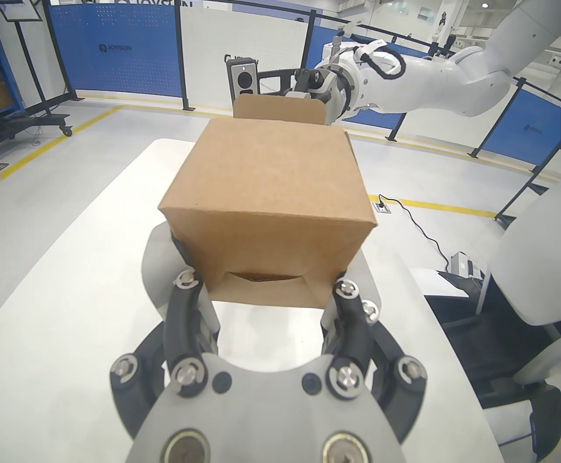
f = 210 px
(1) I want to know how far the carton at pixel x=267, y=193 is from the camera.
Solution: Roughly 8.2 cm from the viewpoint.
(2) In this picture, how far from the camera is the surface at x=98, y=397?
Solution: The depth is 18.3 cm.
(3) i need the depth for the surface at x=372, y=235
Solution: 44.0 cm.
(4) Okay, how far behind the surface at x=356, y=249 does the surface at x=66, y=30 sit?
Solution: The surface at x=66, y=30 is 198.0 cm farther back.
(5) Work out how far the surface at x=89, y=173 is from the camera's viewpoint.
Solution: Looks like 147.5 cm.
(6) Need depth of the surface at x=491, y=316 from the camera.
Solution: 53.9 cm.
